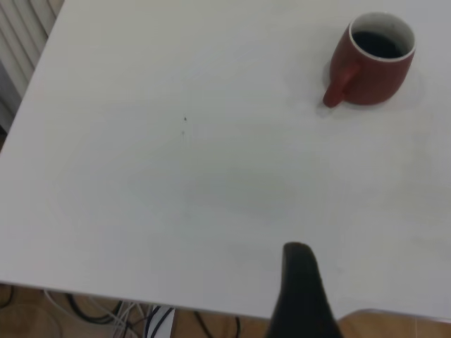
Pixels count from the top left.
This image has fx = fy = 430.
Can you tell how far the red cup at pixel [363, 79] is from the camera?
51.9 centimetres.

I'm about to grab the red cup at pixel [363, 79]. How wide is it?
8.9 centimetres.

